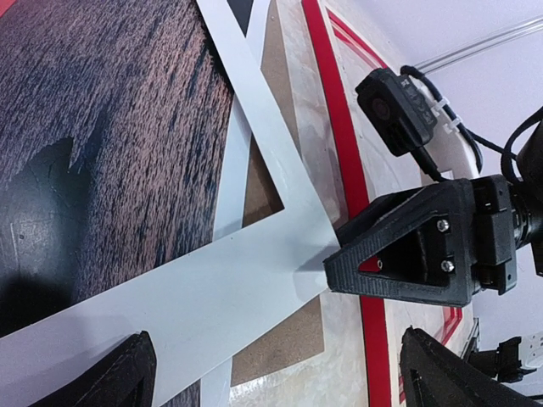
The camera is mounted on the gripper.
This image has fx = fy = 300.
From where this photo was taken, how far away is the spot at (467,82)? Answer: 67.8 centimeters.
Depth reading at the spot at (458,35)? Answer: 60.3 centimeters.
Okay, the spot at (112,360) versus the spot at (486,90): which one's closer to the camera? Answer: The spot at (112,360).
